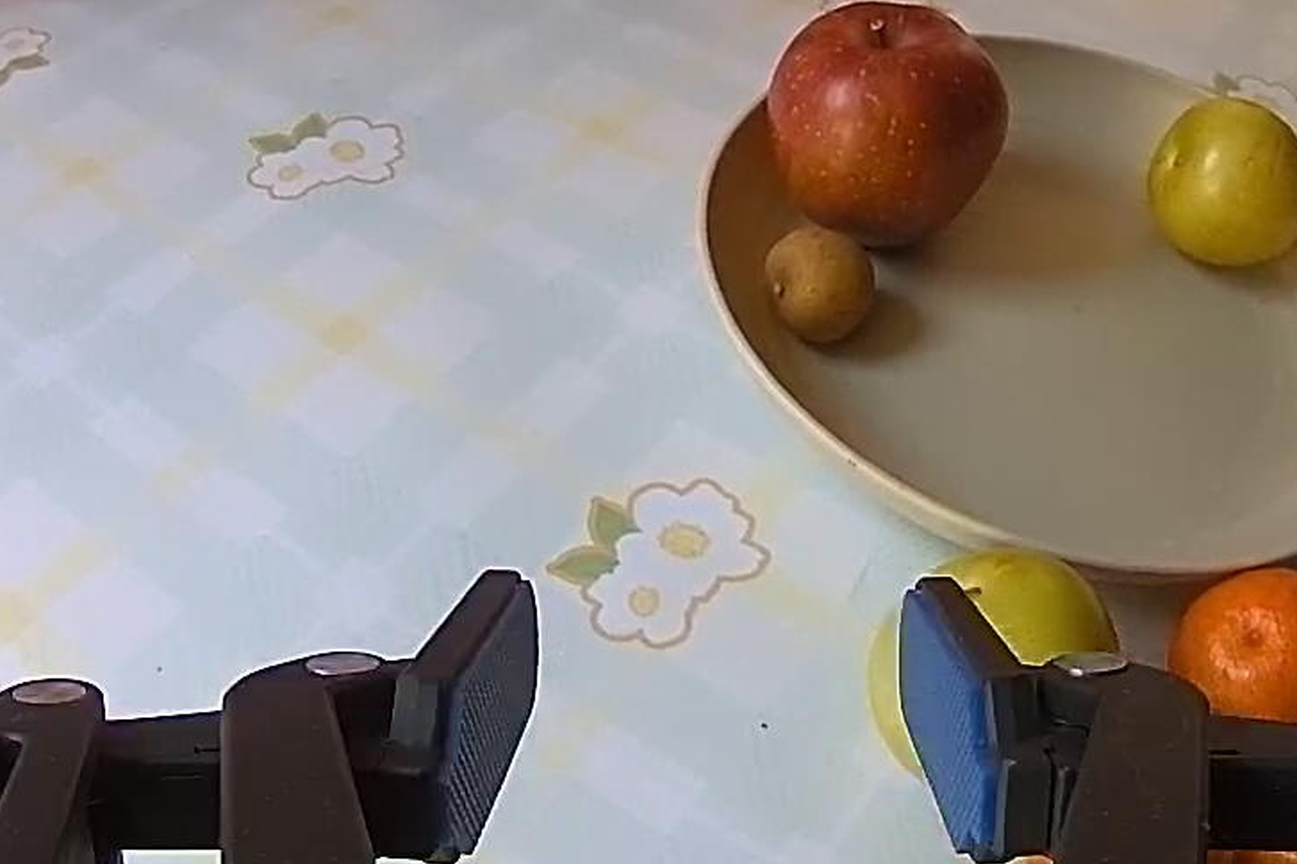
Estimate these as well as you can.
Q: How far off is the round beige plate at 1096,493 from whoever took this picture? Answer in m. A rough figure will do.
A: ~0.30 m
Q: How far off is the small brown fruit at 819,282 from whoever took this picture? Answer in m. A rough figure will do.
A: ~0.32 m
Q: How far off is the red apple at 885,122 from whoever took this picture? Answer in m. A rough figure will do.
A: ~0.32 m
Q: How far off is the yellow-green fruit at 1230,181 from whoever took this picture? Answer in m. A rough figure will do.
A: ~0.34 m
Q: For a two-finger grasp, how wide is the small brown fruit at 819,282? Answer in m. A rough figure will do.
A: ~0.03 m
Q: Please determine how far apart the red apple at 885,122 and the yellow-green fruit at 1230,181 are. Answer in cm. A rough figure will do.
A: ~10 cm
